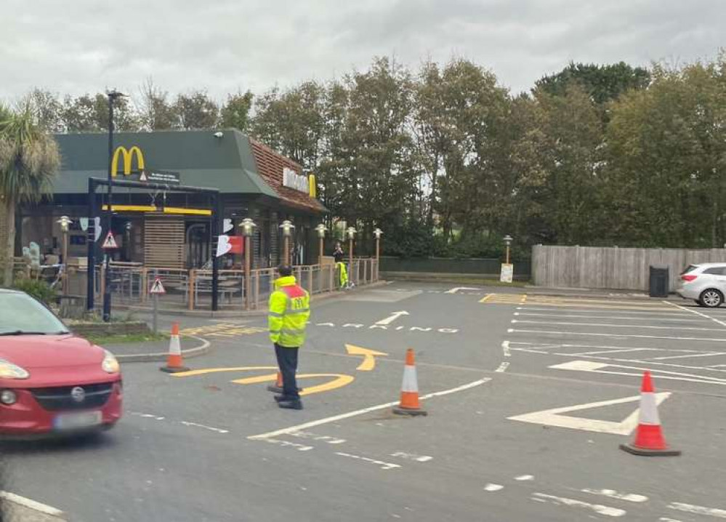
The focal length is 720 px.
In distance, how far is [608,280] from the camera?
36312 millimetres

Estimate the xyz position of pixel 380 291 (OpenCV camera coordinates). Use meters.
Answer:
(0.78, 1.35, 32.00)

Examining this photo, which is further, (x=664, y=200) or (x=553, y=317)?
(x=664, y=200)

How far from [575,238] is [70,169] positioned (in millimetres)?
29615

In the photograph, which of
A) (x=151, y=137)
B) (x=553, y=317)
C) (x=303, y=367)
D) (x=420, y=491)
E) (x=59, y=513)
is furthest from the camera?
(x=151, y=137)

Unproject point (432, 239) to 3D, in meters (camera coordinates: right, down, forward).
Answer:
(4.42, -1.36, 45.44)

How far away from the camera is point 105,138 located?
28031 mm

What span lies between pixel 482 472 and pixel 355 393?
12.8 feet

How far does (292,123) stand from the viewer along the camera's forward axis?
144 ft

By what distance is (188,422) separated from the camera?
310 inches

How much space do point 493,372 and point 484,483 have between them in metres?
6.45

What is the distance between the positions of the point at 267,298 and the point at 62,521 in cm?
1836

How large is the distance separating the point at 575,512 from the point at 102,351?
14.8ft

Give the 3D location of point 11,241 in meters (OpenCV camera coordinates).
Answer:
(-9.39, -0.51, 19.14)

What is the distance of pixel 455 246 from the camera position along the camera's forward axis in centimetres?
4553

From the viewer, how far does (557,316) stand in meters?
22.1

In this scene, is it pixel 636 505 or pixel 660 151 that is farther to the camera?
pixel 660 151

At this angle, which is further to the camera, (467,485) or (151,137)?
(151,137)

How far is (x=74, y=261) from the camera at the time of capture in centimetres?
2648

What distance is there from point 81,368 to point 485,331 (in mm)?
13072

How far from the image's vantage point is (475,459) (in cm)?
676

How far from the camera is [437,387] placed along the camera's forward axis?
10836mm

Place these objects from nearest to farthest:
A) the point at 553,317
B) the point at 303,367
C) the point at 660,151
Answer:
the point at 303,367
the point at 553,317
the point at 660,151
